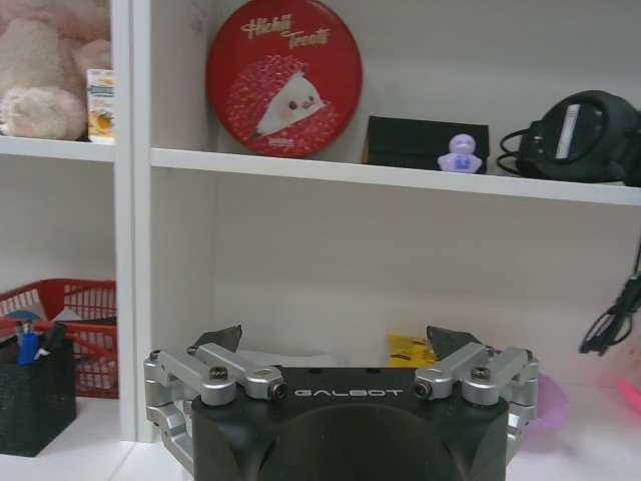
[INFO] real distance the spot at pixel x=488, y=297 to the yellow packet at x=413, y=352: 0.177m
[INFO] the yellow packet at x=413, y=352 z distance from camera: 0.586m
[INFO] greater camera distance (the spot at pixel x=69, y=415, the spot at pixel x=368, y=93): the spot at pixel x=368, y=93
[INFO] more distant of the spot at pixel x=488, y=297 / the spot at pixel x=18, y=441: the spot at pixel x=488, y=297
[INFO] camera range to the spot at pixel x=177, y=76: 0.448m
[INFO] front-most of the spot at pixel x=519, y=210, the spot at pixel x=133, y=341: the spot at pixel x=133, y=341
